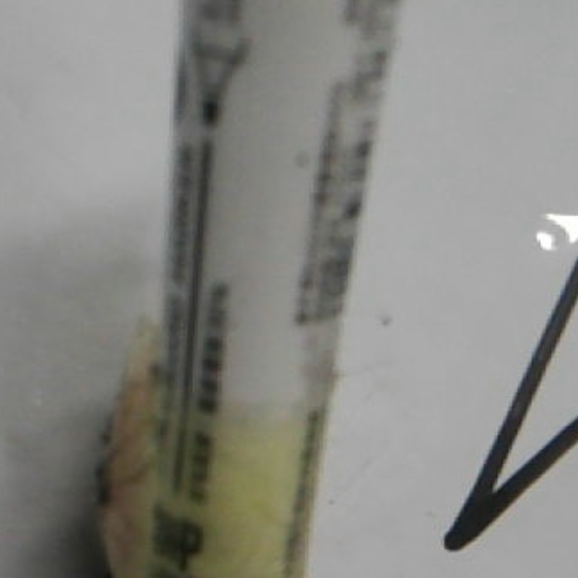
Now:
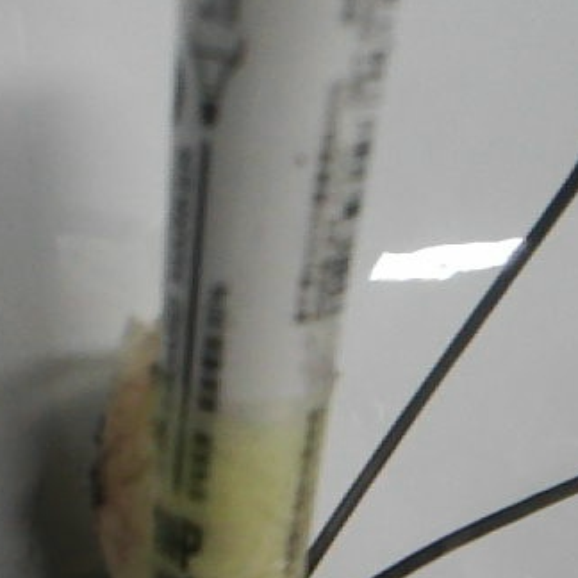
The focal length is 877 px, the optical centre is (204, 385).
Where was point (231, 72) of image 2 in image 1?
moved
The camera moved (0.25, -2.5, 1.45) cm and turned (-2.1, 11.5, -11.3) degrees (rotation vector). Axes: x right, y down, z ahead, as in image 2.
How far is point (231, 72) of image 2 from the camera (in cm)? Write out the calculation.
Same point in image 1: it moved, so can't triangulate
Estimated depth ≈ 6.3 cm
